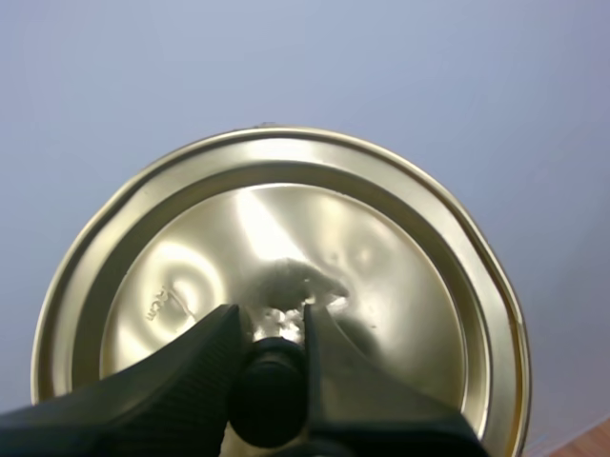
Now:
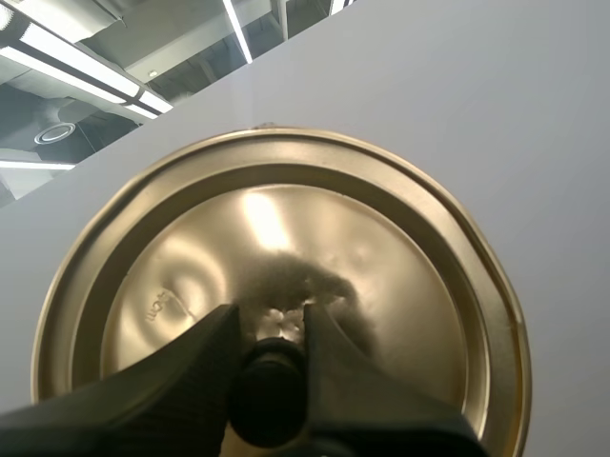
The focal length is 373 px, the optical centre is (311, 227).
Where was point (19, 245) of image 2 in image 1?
out of view
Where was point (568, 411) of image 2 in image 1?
hidden
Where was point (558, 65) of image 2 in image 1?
out of view
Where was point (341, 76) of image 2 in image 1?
out of view
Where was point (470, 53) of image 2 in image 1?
out of view
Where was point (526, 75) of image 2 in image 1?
out of view
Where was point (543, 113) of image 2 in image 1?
out of view
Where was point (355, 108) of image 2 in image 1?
out of view
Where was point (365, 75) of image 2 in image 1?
out of view
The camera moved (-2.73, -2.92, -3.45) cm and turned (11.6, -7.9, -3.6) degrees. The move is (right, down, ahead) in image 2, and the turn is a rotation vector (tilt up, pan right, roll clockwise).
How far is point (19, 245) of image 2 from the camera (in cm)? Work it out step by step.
Match in image 1: out of view, so can't triangulate
Estimated depth ≈ 35.3 cm
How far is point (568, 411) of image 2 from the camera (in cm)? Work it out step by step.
Match in image 1: hidden, so can't triangulate
Estimated depth ≈ 29.9 cm
